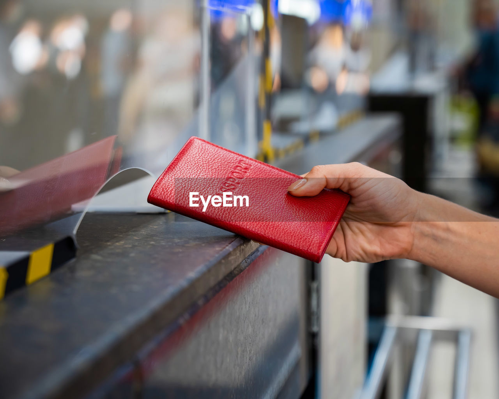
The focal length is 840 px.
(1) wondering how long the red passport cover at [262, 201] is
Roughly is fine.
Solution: 132 millimetres
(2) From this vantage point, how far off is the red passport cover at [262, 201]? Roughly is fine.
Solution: 618 millimetres
